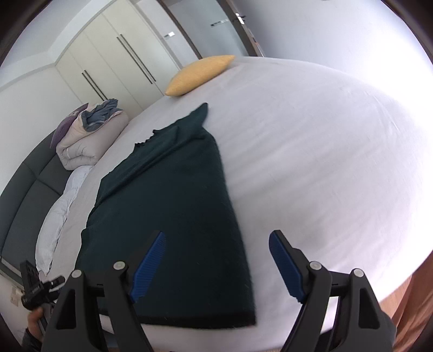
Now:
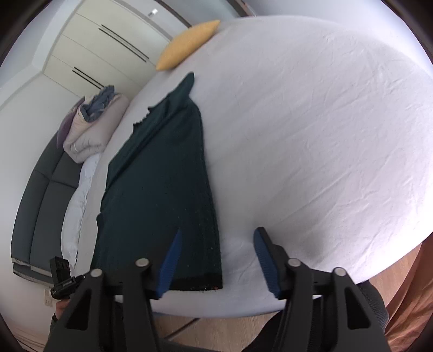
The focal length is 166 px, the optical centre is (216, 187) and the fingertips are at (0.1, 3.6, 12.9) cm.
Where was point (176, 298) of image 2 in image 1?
[185, 336]
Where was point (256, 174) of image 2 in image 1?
[286, 214]
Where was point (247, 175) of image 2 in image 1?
[277, 215]
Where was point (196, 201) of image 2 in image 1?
[218, 237]
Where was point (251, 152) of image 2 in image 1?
[279, 193]
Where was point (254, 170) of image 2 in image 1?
[284, 210]
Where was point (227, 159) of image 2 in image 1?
[253, 198]
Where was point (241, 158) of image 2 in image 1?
[269, 198]
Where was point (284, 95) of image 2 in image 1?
[308, 142]
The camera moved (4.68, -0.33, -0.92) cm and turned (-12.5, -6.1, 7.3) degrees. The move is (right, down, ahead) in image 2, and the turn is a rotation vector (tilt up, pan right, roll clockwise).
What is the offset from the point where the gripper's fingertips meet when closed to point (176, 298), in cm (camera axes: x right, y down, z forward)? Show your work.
In image 1: (185, 336)
Lens distortion: too large to triangulate
Depth ≈ 15.6 cm
Right of the camera ≈ -4.6 cm
Down from the camera ≈ 12.7 cm
Offset = (right, down, depth) - fingertips = (-4.6, 12.7, 15.6) - (0.1, 3.6, 12.9) = (-4.7, 9.1, 2.7) cm
Between the fingers? no
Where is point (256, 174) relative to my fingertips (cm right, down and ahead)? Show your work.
In image 1: (286, 214)
Lens distortion: too large to triangulate
Depth ≈ 15.0 cm
Right of the camera ≈ 3.7 cm
Down from the camera ≈ -1.3 cm
Offset = (right, down, depth) - fingertips = (3.7, -1.3, 15.0) - (0.1, 3.6, 12.9) = (3.6, -4.9, 2.1) cm
Between the fingers? no
